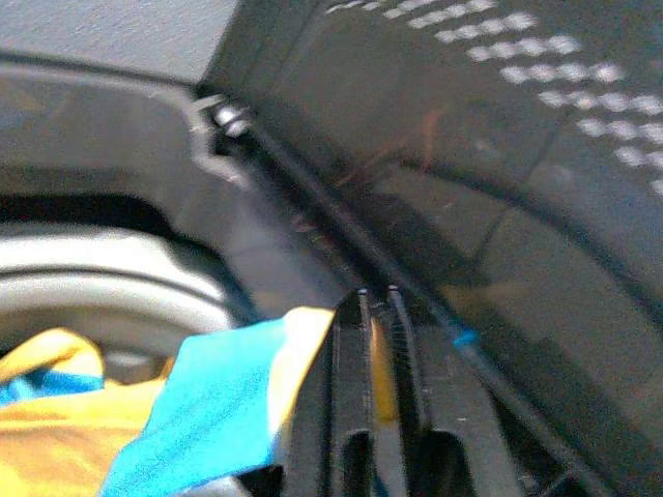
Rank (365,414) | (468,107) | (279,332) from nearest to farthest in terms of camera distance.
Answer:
(365,414) → (279,332) → (468,107)

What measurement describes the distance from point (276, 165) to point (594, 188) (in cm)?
18.4

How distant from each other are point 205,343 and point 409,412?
0.255 feet

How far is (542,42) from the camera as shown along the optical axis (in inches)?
7.38

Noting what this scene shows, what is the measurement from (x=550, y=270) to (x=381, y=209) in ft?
0.33

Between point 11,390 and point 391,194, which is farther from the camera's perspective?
point 11,390

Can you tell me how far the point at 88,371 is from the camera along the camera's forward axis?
35.2 cm

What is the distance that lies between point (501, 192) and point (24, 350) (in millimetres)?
363

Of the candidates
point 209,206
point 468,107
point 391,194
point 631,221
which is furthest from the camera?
point 209,206

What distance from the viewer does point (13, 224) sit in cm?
29.3

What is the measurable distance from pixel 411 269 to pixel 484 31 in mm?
127

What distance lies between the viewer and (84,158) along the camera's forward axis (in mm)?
288

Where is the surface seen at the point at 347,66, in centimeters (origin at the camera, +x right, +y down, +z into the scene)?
(0.8, -10.8, 25.9)

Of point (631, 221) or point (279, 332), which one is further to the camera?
point (631, 221)

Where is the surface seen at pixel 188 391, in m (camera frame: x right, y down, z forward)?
(-0.040, 0.041, 0.113)

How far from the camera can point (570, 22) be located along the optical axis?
7.06 inches

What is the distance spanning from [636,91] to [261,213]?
0.20 meters

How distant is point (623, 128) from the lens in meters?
0.17

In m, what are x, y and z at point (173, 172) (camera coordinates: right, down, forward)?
(-0.116, -0.050, 0.300)

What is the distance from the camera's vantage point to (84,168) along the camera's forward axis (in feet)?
0.96

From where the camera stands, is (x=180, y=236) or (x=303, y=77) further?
(x=180, y=236)

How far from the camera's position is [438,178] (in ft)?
0.75

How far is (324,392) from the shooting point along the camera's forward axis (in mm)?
74
